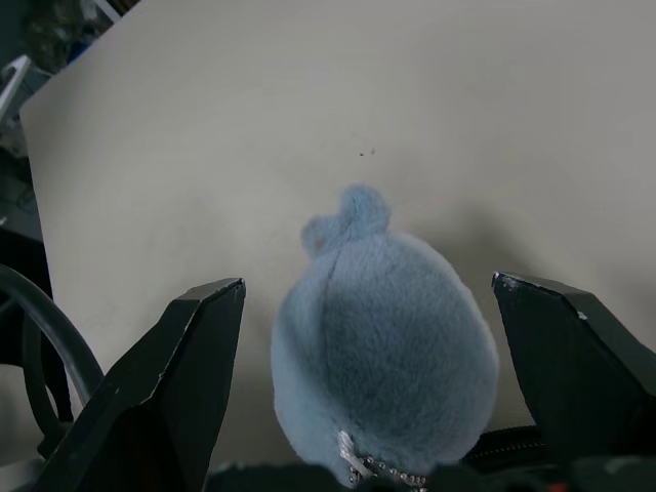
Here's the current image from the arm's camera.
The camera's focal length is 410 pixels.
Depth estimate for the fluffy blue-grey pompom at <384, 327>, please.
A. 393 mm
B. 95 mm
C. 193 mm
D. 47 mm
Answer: B. 95 mm
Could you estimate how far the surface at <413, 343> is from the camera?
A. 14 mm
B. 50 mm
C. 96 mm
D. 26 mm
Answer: C. 96 mm
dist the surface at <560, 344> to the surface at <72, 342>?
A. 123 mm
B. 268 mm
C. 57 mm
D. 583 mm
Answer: A. 123 mm
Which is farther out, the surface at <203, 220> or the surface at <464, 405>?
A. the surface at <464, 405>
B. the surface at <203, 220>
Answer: B. the surface at <203, 220>
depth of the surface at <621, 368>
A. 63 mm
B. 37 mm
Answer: A. 63 mm
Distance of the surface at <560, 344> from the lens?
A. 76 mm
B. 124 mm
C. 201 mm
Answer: A. 76 mm
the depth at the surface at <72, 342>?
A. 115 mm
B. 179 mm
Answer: A. 115 mm
